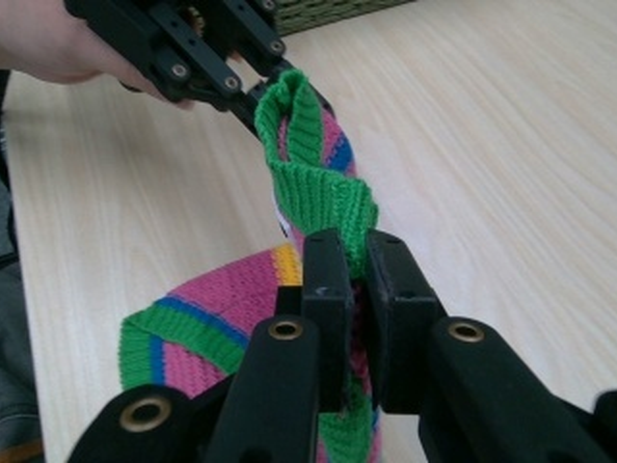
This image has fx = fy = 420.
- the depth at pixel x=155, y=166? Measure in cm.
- 30.0 centimeters
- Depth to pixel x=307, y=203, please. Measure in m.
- 0.146 meters
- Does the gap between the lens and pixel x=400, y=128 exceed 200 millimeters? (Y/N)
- Y
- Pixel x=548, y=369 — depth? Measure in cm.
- 22.7 centimeters
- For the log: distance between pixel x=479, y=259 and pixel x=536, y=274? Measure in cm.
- 3.5 centimeters
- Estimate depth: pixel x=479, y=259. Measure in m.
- 0.260 meters
